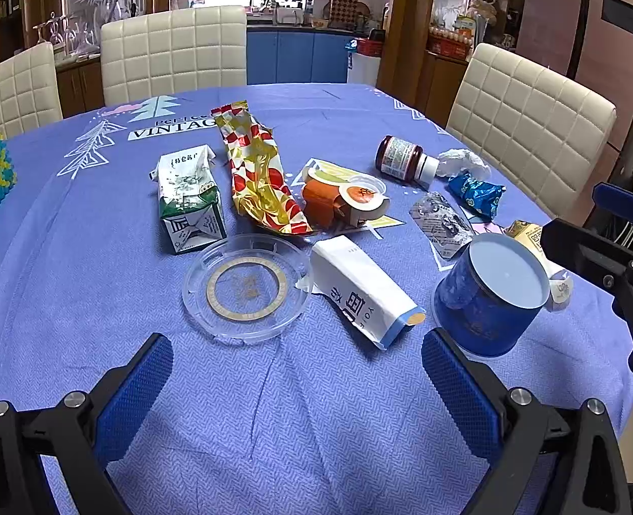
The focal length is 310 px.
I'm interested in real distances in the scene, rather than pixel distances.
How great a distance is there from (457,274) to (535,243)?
0.13 metres

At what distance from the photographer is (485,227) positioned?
0.30 meters

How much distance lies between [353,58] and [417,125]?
184.7 cm

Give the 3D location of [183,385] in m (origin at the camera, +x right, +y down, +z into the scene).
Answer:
(-0.077, 0.076, 0.159)

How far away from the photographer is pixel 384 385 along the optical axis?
0.17 m

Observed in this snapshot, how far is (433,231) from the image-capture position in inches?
10.82

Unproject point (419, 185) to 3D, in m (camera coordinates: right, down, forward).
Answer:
(0.122, -0.083, 0.344)

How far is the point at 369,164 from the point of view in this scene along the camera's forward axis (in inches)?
14.48

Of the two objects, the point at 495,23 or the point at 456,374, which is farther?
the point at 495,23

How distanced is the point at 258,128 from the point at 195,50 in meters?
0.56

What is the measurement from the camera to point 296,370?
0.17 meters

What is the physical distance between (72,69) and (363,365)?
165.2 centimetres

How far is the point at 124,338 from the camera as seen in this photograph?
17.2 centimetres

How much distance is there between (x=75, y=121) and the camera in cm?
44.4

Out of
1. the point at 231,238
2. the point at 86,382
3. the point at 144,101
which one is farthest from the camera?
the point at 144,101

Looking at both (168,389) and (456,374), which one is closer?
(456,374)

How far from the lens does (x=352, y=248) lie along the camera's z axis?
22.0 cm

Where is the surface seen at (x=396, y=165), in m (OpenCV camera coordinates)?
(0.090, -0.101, 0.326)

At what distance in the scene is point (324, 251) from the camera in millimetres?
209

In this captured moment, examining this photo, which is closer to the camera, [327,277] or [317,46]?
[327,277]

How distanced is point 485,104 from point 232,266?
682mm

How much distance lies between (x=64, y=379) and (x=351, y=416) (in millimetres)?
183

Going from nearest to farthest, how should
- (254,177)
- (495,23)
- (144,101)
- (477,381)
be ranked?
(477,381), (254,177), (144,101), (495,23)
